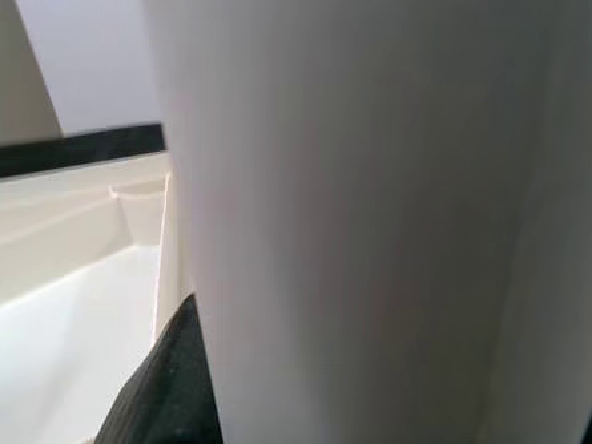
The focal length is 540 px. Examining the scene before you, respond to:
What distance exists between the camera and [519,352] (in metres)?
0.06

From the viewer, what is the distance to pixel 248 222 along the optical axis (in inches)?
2.17

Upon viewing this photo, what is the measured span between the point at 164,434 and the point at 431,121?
0.04 m

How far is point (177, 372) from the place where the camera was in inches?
2.50

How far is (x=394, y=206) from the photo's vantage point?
5.0 centimetres

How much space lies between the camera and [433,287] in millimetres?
53

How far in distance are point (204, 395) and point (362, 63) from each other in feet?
0.13

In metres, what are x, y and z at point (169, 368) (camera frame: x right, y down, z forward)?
(-0.015, 0.017, 0.064)

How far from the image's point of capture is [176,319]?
73mm

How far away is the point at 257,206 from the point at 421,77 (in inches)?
0.79

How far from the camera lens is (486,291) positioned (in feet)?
0.17

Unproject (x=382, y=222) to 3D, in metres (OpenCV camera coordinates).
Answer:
(0.008, 0.000, 0.051)

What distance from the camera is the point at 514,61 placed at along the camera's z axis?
44mm

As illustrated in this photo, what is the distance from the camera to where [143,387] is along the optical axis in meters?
0.06

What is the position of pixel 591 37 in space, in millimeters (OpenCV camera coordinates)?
(25, -15, 44)
